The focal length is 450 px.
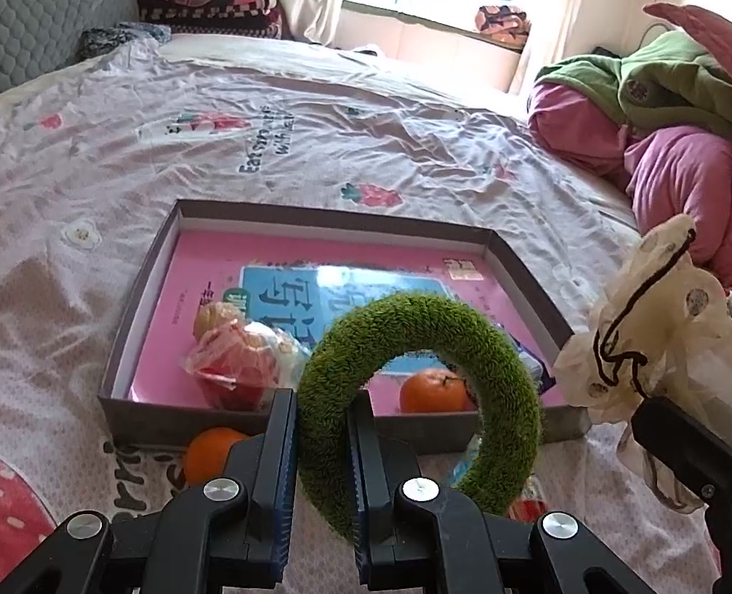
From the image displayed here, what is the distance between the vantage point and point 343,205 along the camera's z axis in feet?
1.571

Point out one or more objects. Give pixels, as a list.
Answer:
- green ring [421, 412]

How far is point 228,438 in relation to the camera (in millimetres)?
189

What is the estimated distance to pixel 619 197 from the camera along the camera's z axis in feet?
2.663

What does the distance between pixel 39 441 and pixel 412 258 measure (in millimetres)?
332

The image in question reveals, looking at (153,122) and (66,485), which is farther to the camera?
(153,122)

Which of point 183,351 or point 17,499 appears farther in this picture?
point 183,351

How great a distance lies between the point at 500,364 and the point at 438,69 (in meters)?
3.071

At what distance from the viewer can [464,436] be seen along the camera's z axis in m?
0.239

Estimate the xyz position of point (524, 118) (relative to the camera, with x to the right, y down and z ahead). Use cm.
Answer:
(44.8, -48.8, 112.3)

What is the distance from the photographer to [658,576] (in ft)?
0.611

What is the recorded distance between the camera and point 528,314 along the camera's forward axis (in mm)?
362

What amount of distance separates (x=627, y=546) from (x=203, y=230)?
15.90 inches

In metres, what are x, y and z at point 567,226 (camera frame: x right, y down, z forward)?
(0.285, -0.096, 0.583)

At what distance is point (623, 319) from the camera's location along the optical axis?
13.2 cm

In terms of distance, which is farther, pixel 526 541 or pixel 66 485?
pixel 66 485

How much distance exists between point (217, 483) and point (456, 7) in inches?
150.99

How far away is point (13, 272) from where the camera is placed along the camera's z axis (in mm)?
252
